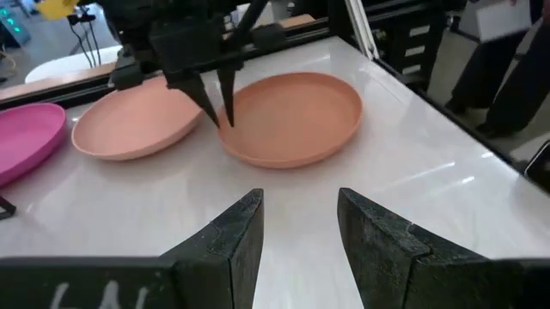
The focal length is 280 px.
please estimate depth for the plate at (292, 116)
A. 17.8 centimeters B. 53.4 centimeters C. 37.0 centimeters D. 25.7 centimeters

C.

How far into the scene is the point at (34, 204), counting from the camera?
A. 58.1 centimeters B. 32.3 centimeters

B.

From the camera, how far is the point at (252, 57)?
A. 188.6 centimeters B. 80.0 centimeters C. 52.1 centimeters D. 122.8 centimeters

C.

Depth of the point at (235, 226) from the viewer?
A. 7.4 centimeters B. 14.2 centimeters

A.

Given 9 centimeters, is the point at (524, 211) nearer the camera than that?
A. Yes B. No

B.

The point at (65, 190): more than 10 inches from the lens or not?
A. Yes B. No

A.

